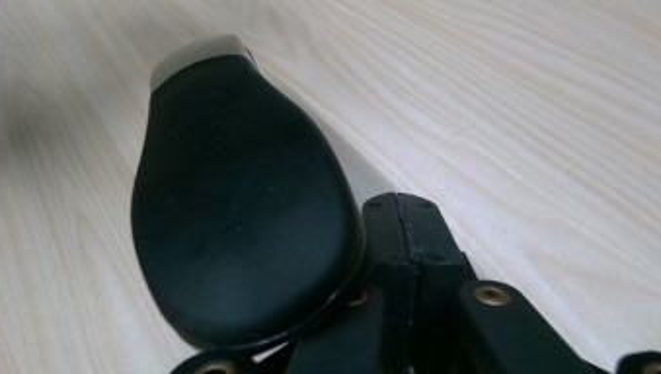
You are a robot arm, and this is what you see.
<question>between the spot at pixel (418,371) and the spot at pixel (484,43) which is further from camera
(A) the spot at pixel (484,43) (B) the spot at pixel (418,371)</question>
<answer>A</answer>
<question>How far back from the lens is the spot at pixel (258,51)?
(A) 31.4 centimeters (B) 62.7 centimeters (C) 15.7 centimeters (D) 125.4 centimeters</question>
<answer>A</answer>
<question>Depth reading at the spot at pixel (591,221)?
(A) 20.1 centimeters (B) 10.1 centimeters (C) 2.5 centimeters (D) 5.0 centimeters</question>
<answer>A</answer>
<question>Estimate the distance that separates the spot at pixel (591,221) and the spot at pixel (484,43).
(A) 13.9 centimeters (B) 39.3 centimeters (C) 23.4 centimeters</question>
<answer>A</answer>
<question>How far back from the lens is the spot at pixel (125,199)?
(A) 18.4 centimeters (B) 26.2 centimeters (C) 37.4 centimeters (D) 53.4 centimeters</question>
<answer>B</answer>
